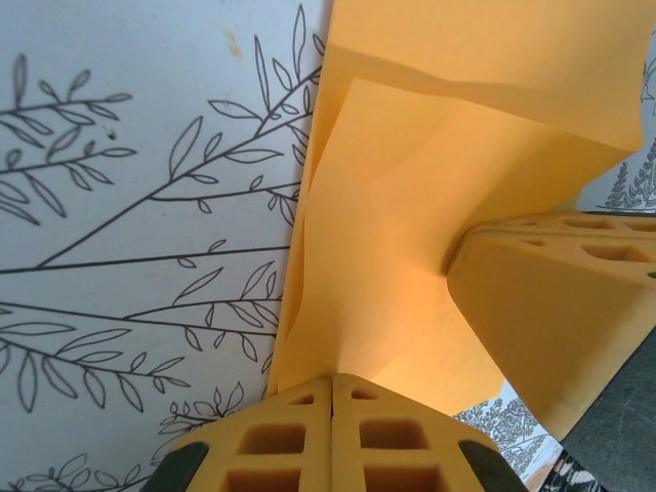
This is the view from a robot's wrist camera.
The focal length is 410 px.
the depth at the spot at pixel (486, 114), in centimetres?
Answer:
I'd estimate 8.1 centimetres.
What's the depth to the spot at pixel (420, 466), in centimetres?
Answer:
The depth is 5.8 centimetres.
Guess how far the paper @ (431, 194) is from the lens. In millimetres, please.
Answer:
82 millimetres or so.
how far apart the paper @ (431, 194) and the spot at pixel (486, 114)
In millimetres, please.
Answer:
Somewhere around 20 millimetres.
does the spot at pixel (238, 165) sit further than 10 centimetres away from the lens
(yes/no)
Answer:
no
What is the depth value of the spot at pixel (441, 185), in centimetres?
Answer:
Maybe 8.2 centimetres.
